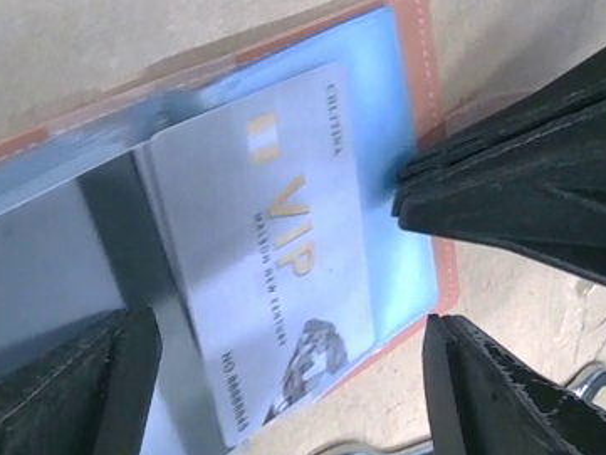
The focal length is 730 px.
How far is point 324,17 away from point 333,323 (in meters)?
0.080

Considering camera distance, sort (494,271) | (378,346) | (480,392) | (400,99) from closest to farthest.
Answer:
(480,392)
(400,99)
(378,346)
(494,271)

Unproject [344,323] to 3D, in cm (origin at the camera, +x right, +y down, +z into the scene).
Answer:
(1.2, 2.6, 20.1)

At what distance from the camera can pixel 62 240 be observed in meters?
0.141

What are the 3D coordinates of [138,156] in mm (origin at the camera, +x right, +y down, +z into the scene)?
(-33, -14, 146)

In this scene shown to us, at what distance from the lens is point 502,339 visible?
268 millimetres

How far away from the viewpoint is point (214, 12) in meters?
0.157

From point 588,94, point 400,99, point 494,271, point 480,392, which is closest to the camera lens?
point 480,392

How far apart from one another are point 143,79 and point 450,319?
0.262ft

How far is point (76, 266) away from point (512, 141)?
4.03 inches

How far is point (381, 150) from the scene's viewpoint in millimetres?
191

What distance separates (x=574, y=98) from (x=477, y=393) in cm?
9.1

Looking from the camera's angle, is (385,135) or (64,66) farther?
(385,135)

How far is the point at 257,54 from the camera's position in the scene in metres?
0.166

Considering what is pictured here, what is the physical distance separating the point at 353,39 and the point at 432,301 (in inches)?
3.63

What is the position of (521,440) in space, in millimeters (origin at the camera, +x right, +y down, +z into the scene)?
(25, 24, 82)

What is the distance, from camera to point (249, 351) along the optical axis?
0.591 feet

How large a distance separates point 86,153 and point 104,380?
4.8cm

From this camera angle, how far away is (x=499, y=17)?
0.682 ft

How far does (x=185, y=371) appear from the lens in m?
0.169

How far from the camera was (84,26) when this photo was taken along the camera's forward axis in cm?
14.2

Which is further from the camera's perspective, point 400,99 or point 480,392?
point 400,99

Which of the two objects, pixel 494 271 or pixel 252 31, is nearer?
pixel 252 31
